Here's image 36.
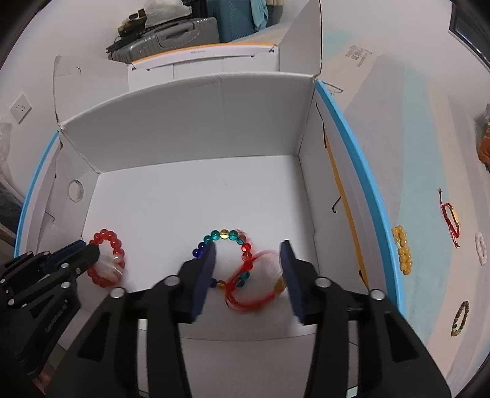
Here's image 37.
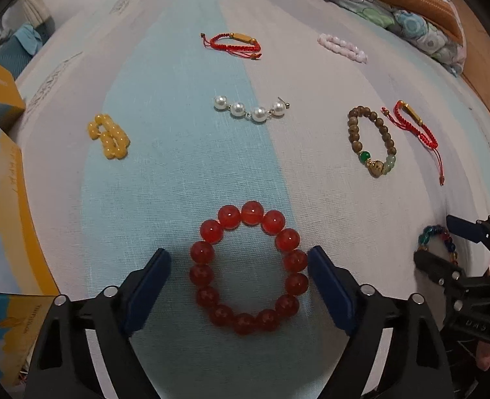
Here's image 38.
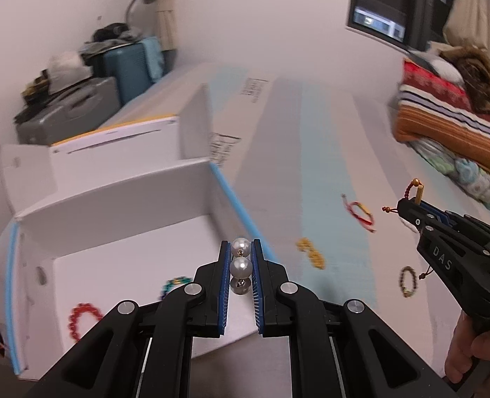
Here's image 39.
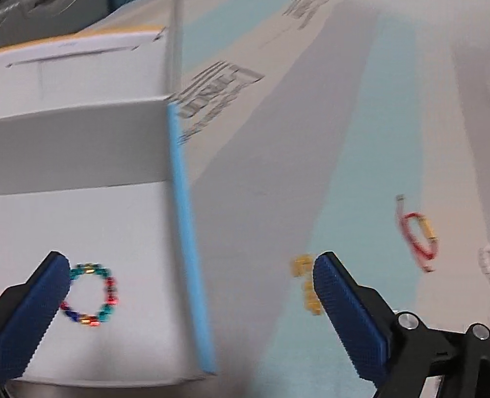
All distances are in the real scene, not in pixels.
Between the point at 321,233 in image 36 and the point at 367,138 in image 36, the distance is 23 centimetres.
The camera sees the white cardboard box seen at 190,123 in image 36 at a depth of 19 centimetres.
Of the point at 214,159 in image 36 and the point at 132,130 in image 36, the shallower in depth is the point at 132,130 in image 36.
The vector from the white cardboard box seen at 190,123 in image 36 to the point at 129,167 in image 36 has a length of 14 centimetres.
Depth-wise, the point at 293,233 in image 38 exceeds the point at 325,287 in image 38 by 7 centimetres.
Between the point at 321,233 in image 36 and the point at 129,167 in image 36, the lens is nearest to the point at 321,233 in image 36.
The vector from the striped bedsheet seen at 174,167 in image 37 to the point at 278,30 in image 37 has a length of 28 centimetres.
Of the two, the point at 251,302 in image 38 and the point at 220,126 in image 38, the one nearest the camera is the point at 251,302 in image 38.
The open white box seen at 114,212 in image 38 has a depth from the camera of 29 centimetres.
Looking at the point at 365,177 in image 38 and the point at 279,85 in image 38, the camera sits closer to the point at 365,177 in image 38.
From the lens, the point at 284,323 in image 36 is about 15 centimetres away.
